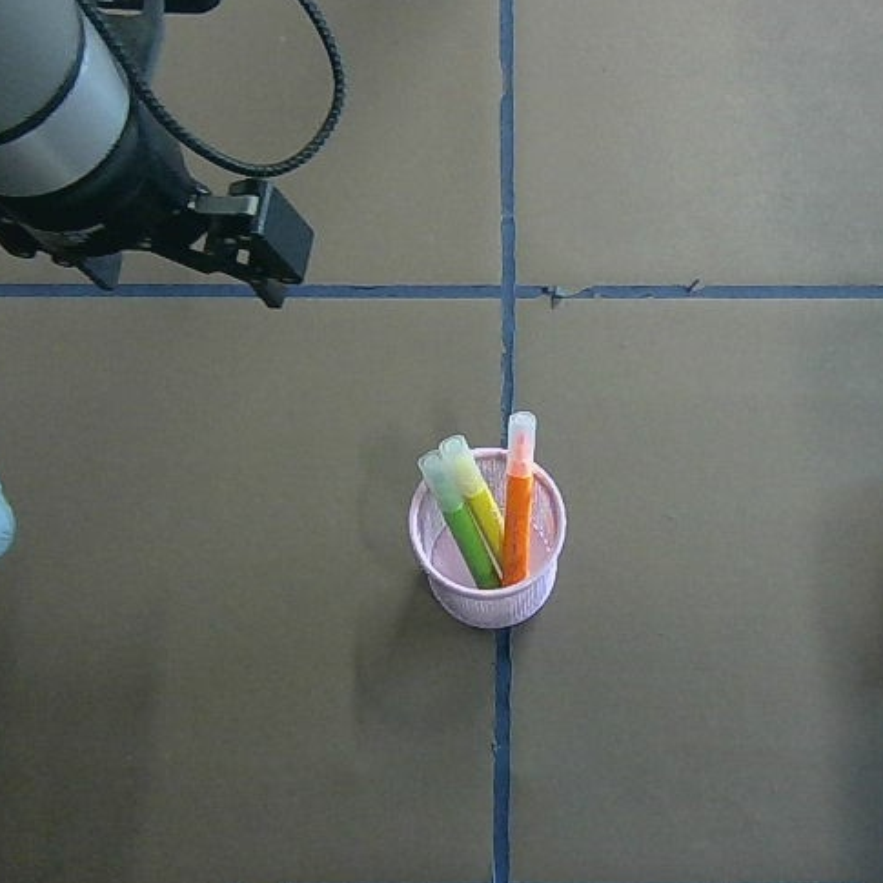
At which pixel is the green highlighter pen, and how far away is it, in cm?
(436, 472), 73.7 cm
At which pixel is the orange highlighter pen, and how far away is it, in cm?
(517, 465), 73.8 cm
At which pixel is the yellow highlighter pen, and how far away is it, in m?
(470, 476), 0.747 m
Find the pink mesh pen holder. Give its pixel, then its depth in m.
(547, 501), 0.757 m
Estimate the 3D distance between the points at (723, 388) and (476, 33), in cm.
34.2
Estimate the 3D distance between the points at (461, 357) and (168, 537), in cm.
22.9
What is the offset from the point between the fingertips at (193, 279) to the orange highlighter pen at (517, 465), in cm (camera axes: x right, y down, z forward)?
16.9, 9.9, 6.9
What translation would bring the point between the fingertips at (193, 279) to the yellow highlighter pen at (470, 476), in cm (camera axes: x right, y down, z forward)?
14.1, 10.5, 7.8
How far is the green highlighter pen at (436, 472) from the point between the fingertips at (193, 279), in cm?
17.3
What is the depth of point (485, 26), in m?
0.977
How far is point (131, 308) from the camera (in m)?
0.892
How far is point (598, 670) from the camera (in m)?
0.803
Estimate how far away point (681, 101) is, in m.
0.955
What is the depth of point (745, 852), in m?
0.767
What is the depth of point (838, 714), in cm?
79.2
